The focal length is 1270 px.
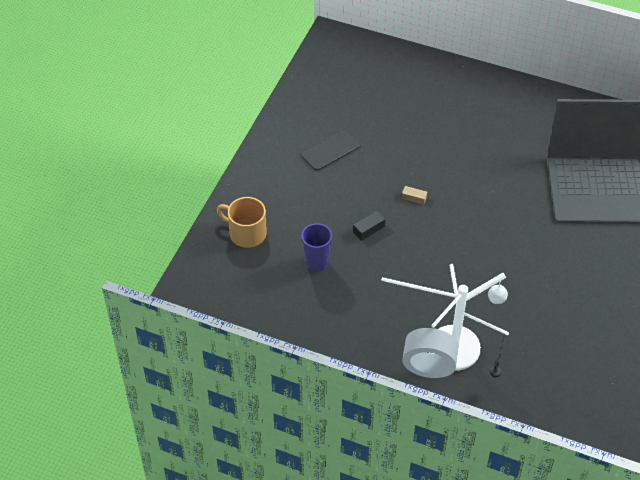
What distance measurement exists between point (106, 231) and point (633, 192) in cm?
170.8

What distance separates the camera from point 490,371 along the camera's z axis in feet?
8.906

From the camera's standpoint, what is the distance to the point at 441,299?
289.9 cm

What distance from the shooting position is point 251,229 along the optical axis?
2.939 meters

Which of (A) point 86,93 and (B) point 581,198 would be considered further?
(A) point 86,93

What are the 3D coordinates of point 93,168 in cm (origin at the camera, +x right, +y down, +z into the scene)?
(-74.4, -23.5, 416.1)

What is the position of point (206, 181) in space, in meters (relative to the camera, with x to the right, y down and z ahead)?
(-0.370, -0.191, 4.127)

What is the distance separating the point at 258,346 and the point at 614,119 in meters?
1.087

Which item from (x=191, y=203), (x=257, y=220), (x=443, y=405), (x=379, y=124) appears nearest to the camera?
(x=443, y=405)

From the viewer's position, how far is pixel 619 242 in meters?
3.001

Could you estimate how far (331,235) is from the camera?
9.435 ft

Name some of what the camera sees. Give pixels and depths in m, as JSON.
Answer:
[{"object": "phone", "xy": [330, 150], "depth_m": 3.168}, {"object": "cup", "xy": [316, 246], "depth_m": 2.856}]

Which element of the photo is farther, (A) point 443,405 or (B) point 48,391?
(B) point 48,391

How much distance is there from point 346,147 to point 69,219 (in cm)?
122.6

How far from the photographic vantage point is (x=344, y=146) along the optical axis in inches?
125.07

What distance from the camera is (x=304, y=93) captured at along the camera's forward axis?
3302mm

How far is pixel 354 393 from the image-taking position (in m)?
2.572

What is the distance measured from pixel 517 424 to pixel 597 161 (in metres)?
0.936
